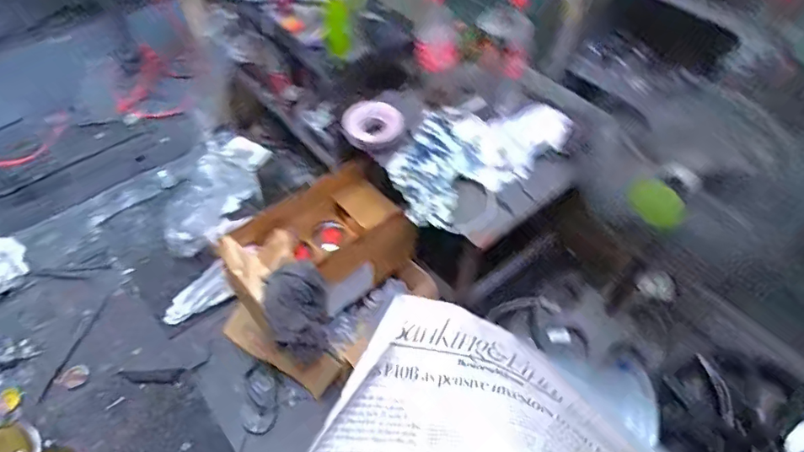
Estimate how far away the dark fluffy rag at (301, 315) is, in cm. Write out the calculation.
Edges: (289, 261), (307, 360)
True size ≈ 24.0 cm
Size in pixels = √((307 − 289)² + (360 − 261)²) = 101 px
Focal length ≈ 510 px
Distance from the camera = focal length × true size ÷ size in pixels = 510 × 24.0 ÷ 101 = 121.2 cm
